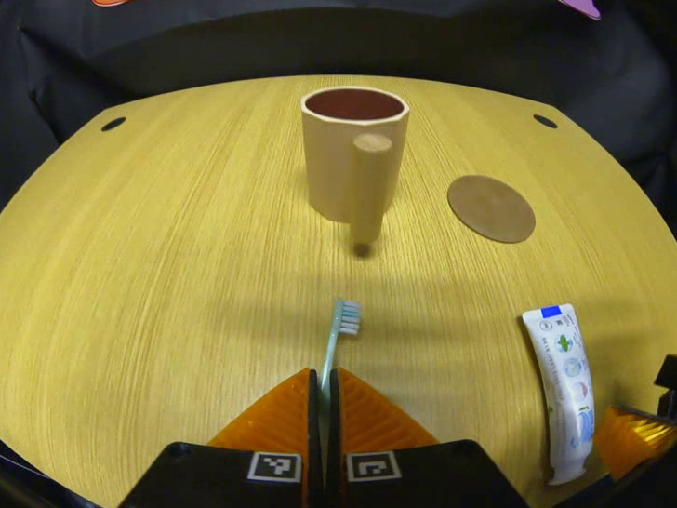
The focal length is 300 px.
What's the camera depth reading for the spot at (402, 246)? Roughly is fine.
Roughly 0.22 meters.
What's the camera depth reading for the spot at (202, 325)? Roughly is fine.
Roughly 0.18 meters.
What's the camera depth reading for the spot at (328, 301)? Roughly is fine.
Roughly 0.19 meters.
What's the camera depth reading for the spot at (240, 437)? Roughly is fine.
Roughly 0.08 meters.
